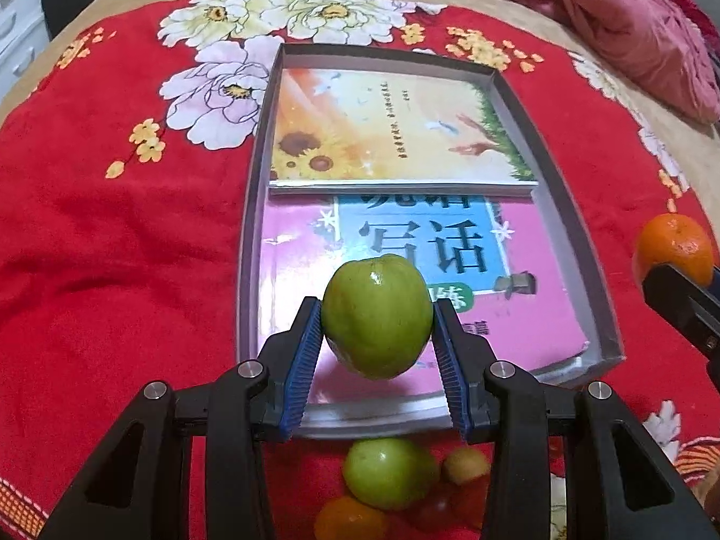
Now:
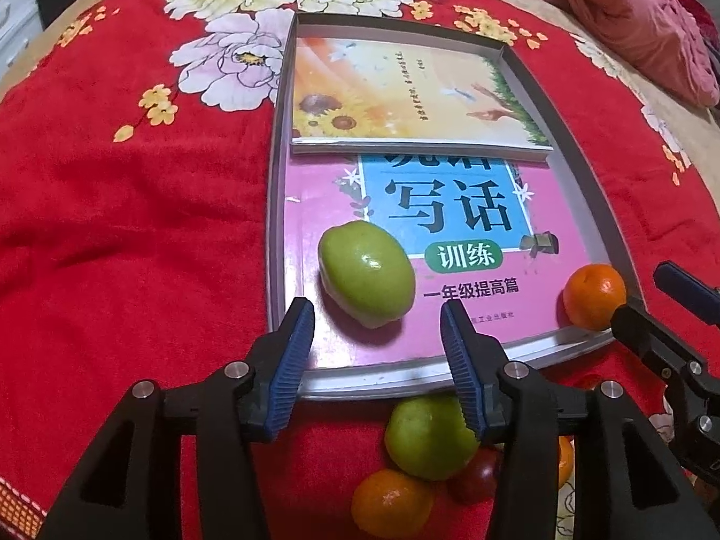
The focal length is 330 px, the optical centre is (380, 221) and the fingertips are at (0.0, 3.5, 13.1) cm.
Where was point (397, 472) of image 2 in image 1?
[355, 501]
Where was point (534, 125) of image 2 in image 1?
[520, 158]
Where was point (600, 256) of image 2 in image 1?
[579, 295]
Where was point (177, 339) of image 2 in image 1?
[164, 365]
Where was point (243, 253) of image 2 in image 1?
[222, 292]
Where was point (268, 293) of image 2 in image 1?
[239, 332]
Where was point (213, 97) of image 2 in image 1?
[198, 134]
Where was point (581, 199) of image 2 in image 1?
[564, 236]
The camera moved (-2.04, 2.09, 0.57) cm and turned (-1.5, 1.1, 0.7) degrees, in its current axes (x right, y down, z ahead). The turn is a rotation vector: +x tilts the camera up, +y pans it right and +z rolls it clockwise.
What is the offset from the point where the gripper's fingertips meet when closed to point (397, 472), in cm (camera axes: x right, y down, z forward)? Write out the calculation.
Match in image 1: (355, 501)
Lens distortion: too large to triangulate
Depth by eye ≈ 11.9 cm
Right of the camera ≈ 0.8 cm
Down from the camera ≈ 11.5 cm
From the fingertips = (right, down, depth) − fingertips = (0.8, 11.5, 11.9) − (0.0, 3.5, 13.1) = (0.8, 8.0, -1.2) cm
Between the fingers? no
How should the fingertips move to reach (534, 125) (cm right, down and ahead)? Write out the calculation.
Match in image 1: (520, 158)
Lens distortion: too large to triangulate
Depth by eye ≈ 25.4 cm
Right of the camera ≈ 13.3 cm
Down from the camera ≈ -8.3 cm
From the fingertips = (right, down, depth) − fingertips = (13.3, -8.3, 25.4) − (0.0, 3.5, 13.1) = (13.3, -11.8, 12.3) cm
Between the fingers? no
